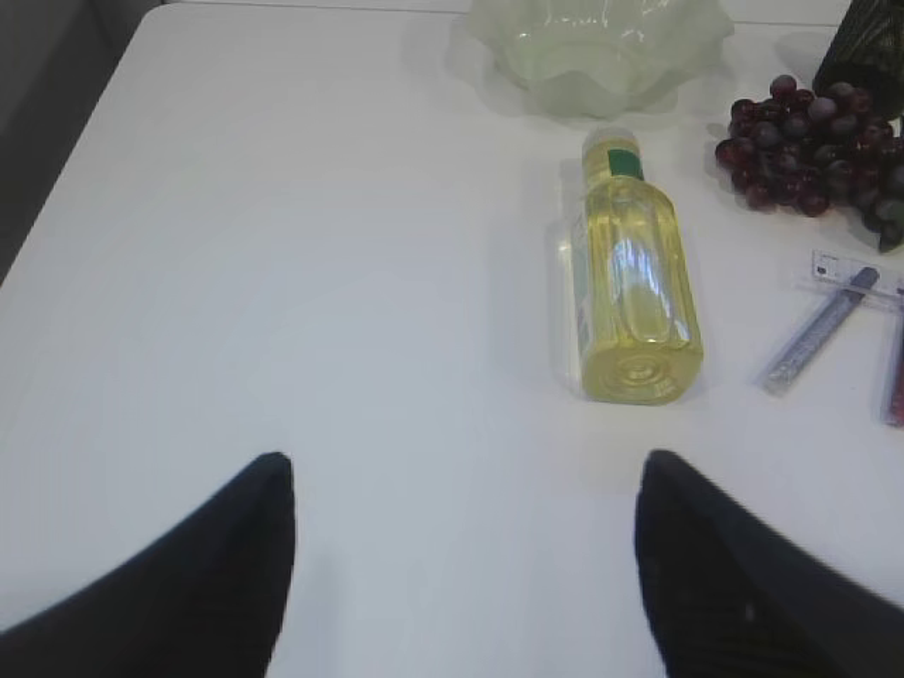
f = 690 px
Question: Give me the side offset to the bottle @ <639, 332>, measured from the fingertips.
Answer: Right 9 cm.

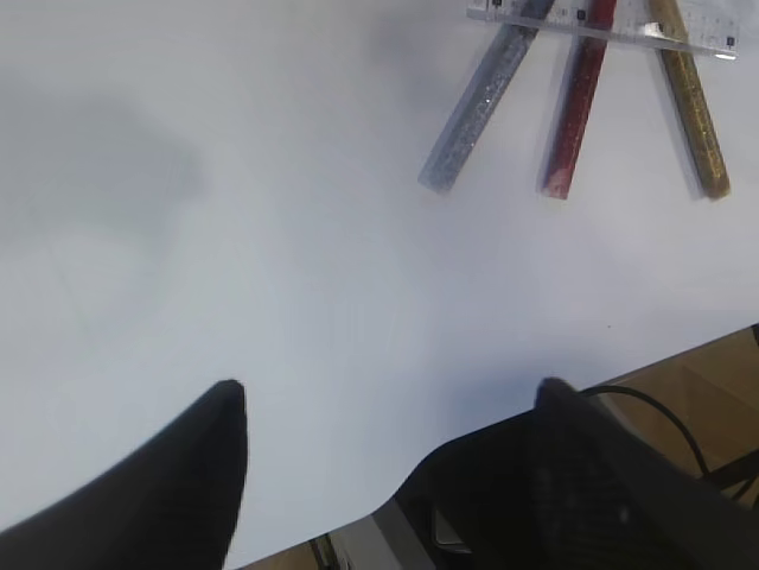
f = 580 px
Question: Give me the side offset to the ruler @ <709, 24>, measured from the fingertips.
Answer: Right 20 cm.

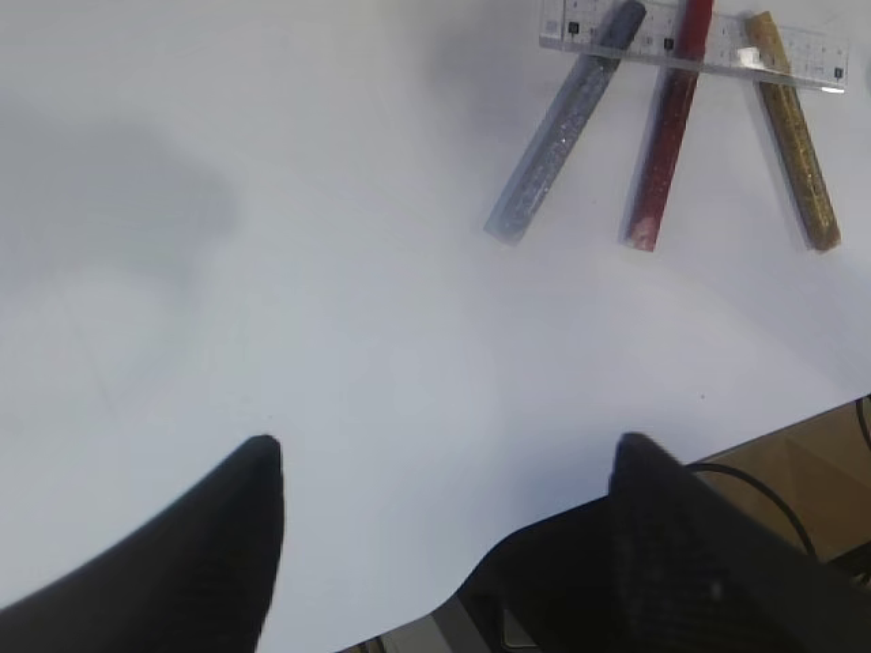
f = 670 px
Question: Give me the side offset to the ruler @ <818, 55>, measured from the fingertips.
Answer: Right 19 cm.

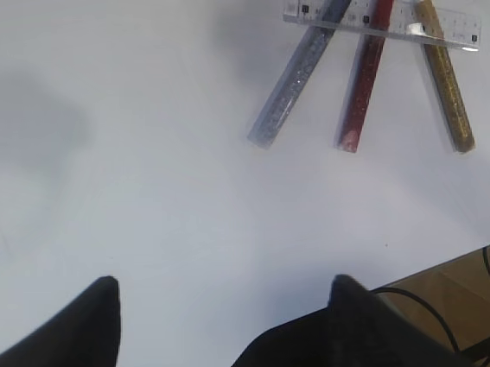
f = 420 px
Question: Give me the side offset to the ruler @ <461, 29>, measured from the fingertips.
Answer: Right 19 cm.

